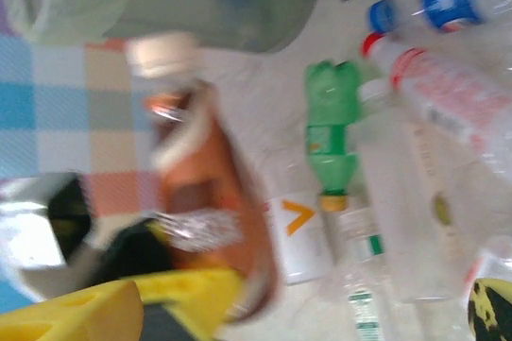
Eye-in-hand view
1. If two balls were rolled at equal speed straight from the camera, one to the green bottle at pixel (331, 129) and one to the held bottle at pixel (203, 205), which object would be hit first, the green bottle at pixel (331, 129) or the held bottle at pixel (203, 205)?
the held bottle
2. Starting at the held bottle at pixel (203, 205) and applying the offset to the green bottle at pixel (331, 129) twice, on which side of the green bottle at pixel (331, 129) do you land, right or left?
right
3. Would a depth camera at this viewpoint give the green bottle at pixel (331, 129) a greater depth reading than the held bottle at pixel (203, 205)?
yes
